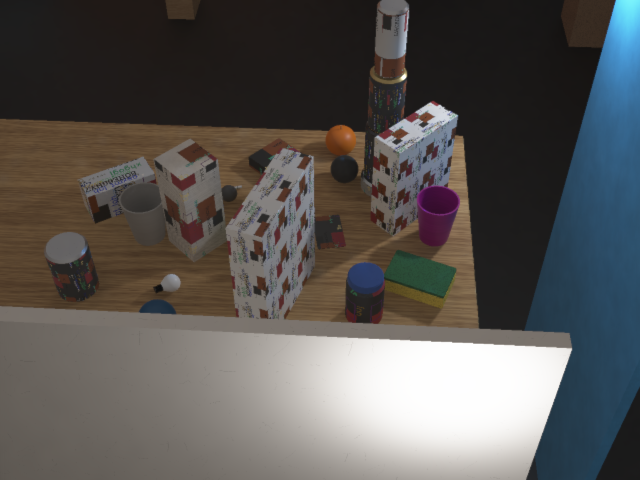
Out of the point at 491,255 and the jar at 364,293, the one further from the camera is the point at 491,255.
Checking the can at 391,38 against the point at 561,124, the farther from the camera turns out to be the point at 561,124.
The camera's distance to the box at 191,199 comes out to 146 cm.
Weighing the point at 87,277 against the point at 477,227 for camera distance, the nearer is the point at 87,277.
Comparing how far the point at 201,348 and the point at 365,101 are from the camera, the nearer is the point at 201,348.
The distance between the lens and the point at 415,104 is 309 cm.
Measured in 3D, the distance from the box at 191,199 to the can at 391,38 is 44 cm.
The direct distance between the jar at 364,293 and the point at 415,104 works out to 182 cm.
